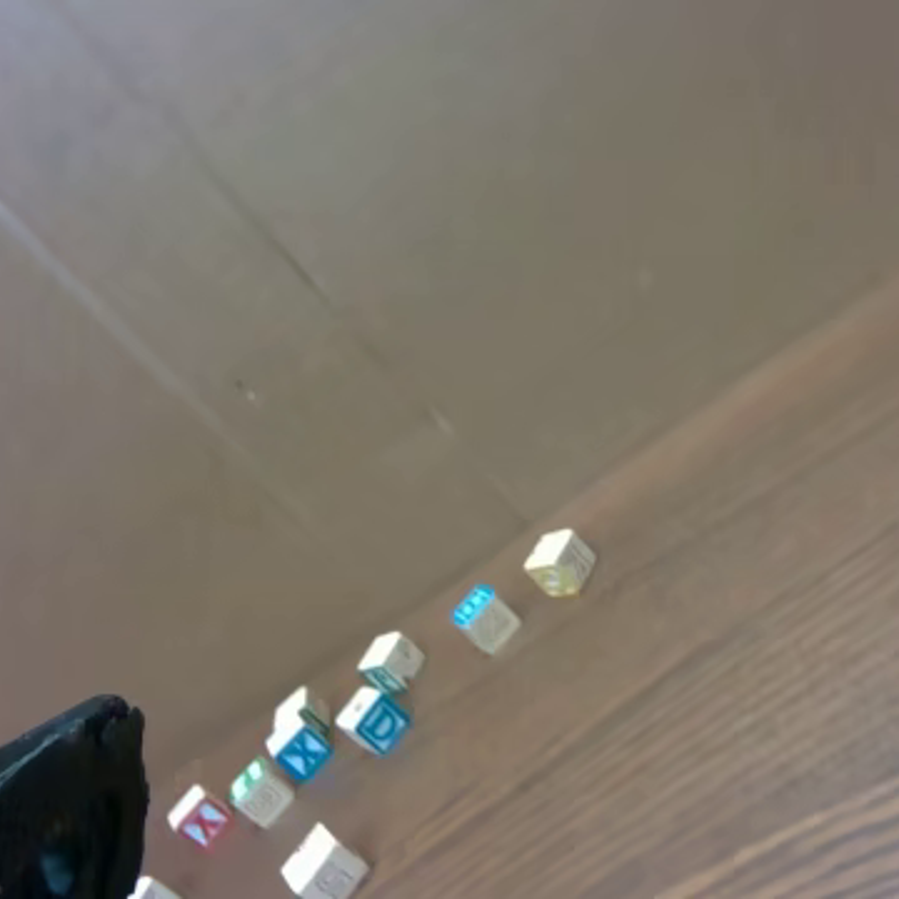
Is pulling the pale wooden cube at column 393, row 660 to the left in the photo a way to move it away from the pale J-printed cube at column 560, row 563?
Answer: yes
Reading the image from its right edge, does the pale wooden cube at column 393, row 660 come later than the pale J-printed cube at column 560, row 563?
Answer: yes
